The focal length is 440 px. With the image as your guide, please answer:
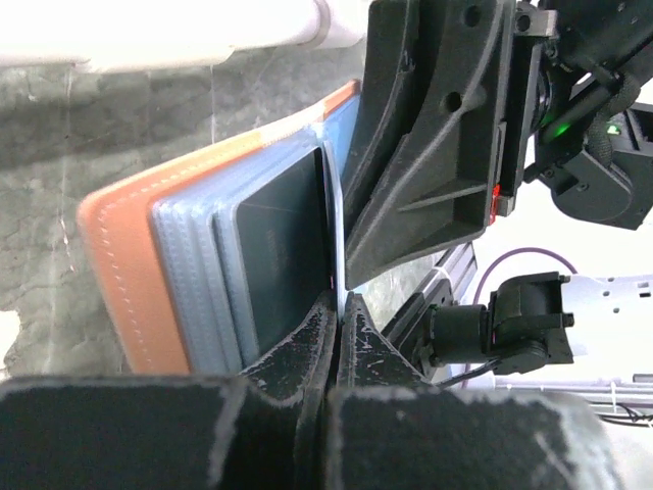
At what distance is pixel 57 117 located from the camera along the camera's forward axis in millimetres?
179

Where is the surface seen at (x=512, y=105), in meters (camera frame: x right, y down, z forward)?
(0.083, -0.062, 0.188)

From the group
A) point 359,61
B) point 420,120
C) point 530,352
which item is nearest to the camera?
point 420,120

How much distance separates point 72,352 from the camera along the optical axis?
0.172m

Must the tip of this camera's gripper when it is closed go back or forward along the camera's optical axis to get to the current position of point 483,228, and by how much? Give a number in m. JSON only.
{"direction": "forward", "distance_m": 0.047}

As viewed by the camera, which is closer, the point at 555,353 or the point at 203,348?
the point at 203,348

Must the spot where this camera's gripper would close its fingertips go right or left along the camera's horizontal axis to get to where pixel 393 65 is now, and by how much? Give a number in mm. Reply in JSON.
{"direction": "right", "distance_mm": 21}

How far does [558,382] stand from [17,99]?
792 millimetres

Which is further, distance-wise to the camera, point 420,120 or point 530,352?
point 530,352

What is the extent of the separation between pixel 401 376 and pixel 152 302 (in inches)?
2.68

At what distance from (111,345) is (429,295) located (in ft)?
1.234

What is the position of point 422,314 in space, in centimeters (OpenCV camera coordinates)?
(10.3, 7.4, 46.1)

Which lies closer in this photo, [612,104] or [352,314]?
[352,314]

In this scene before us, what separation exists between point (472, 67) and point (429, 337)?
1.112 ft

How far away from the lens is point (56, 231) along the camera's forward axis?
6.81 inches

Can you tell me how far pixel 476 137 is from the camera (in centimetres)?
18.0

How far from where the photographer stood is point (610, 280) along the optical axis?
381 millimetres

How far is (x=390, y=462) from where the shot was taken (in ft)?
0.099

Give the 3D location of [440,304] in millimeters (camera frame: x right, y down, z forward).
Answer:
(136, 71, 514)

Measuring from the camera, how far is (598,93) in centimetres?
22.8

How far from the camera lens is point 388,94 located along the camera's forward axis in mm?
177

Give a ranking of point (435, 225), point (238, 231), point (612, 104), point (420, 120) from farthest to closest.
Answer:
point (612, 104) > point (435, 225) > point (420, 120) > point (238, 231)

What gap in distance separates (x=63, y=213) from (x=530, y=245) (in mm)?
656

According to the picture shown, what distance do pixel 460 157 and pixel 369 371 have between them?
132mm

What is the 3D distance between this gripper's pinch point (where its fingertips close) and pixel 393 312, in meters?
0.284

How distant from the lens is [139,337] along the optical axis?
0.117 m

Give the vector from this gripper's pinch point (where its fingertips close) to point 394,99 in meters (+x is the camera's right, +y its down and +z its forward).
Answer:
(0.021, -0.077, 0.027)
